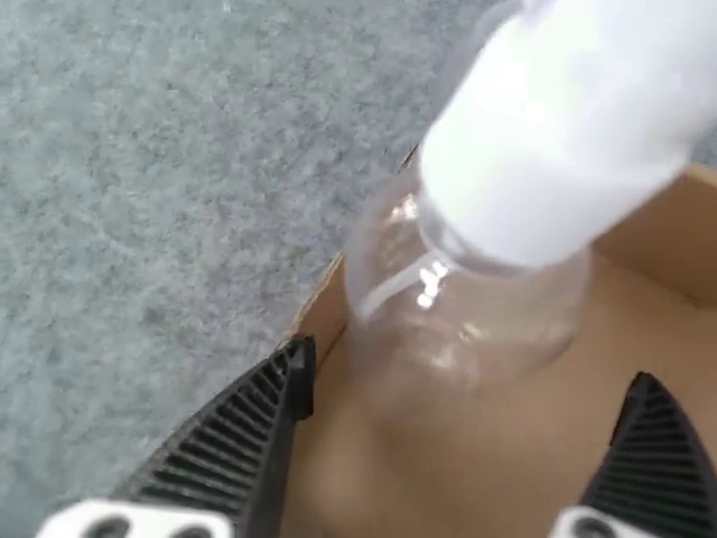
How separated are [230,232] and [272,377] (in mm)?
112

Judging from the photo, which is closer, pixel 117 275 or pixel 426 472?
pixel 426 472

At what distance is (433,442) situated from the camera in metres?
0.169

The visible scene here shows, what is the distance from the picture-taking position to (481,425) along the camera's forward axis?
17.2 centimetres

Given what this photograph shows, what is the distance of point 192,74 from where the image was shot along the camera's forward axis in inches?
10.18

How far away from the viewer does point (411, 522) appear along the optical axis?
0.515 feet

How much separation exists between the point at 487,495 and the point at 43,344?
6.55 inches

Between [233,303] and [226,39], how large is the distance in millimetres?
158

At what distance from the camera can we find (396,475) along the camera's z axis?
16.3 centimetres

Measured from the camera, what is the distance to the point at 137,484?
0.265 ft

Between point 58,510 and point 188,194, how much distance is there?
0.414 ft

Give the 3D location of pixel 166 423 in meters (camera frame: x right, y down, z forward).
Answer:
(-0.069, 0.052, 0.173)

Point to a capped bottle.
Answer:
(471,291)

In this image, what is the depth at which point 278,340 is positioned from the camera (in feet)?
0.636

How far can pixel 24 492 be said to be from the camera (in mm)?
163

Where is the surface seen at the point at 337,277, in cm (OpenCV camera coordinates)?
(-1.0, 0.2, 15.7)

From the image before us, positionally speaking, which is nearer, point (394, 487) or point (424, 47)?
point (394, 487)

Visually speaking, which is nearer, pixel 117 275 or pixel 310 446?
pixel 310 446
